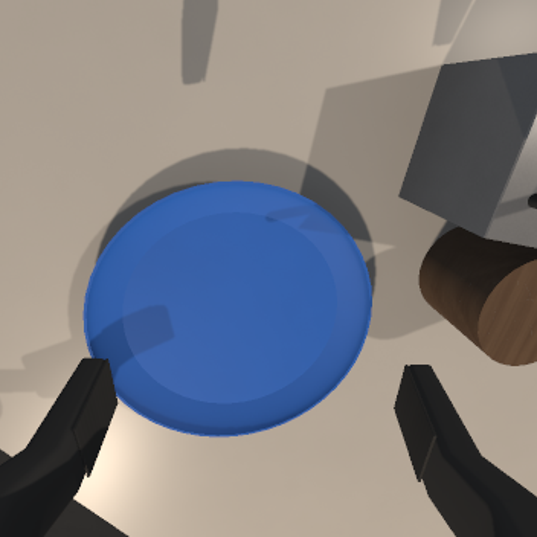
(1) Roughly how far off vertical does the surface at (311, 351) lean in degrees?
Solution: 89
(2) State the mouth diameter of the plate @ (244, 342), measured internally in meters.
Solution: 0.129
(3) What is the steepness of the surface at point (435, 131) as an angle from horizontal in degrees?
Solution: 90
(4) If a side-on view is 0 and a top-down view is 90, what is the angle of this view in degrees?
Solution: 66
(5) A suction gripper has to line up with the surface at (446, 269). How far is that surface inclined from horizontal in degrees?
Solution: 90
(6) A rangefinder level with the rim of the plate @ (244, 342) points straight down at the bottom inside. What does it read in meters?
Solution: 0.008
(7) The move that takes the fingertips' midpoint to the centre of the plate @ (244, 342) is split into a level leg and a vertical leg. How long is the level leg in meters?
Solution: 0.022
